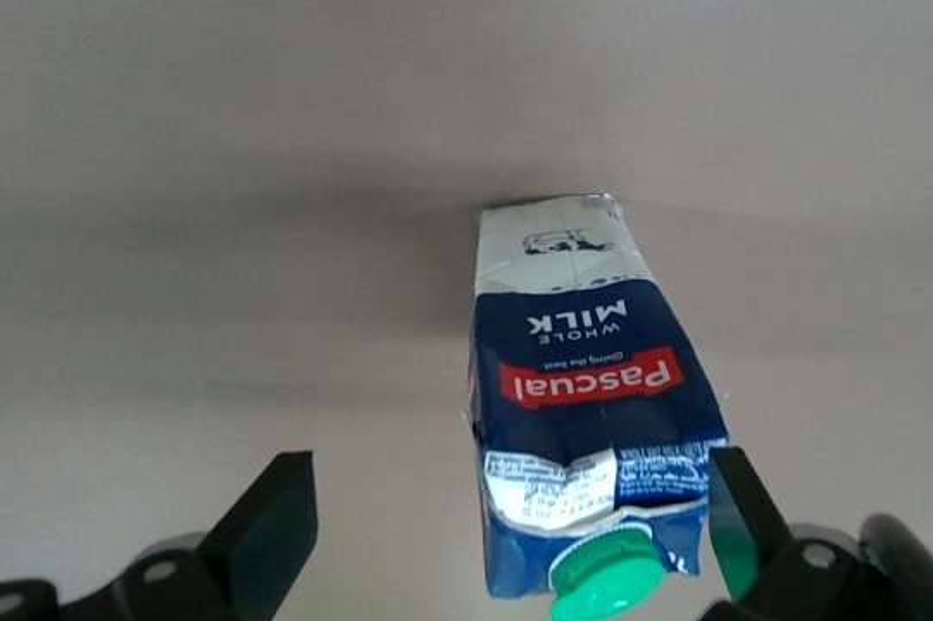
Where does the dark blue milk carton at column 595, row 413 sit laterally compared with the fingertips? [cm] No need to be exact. To line the gripper up with the dark blue milk carton at column 595, row 413, it needs to move 2 cm right.
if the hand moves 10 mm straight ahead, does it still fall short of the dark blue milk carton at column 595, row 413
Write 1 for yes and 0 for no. 1
